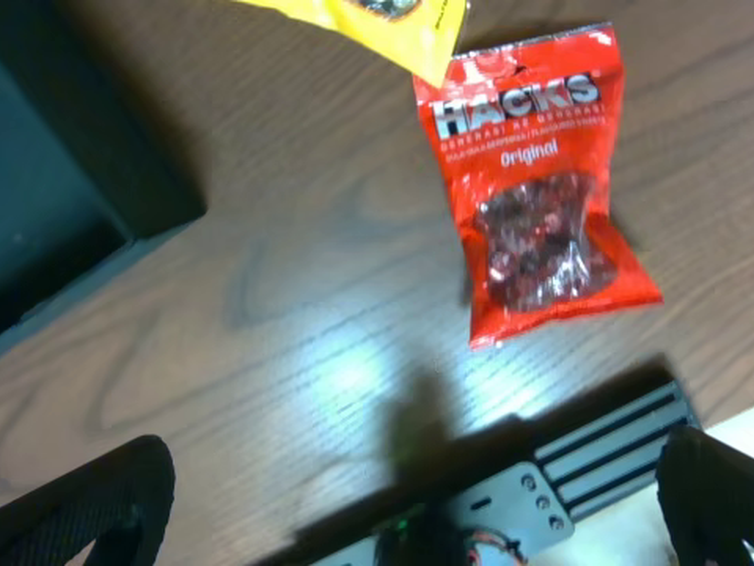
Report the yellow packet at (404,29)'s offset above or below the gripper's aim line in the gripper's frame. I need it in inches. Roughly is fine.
up: 3
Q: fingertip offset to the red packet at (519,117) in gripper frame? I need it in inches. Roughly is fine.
right: 2; up: 1; forward: 8
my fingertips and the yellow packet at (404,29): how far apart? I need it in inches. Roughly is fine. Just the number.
9
